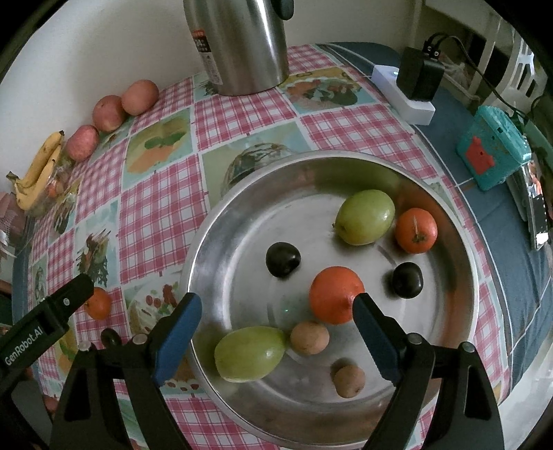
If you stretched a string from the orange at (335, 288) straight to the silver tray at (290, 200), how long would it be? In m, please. 0.087 m
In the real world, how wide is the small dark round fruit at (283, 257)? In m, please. 0.027 m
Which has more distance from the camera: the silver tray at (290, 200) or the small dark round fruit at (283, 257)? The silver tray
